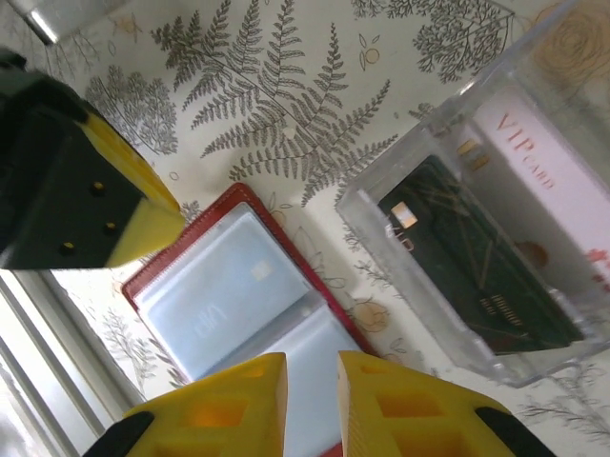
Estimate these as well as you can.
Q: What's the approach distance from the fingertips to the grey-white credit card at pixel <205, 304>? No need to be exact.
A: 10 centimeters
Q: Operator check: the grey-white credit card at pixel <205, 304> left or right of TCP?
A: Left
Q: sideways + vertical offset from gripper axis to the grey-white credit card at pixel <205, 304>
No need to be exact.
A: Left: 6 centimeters, down: 6 centimeters
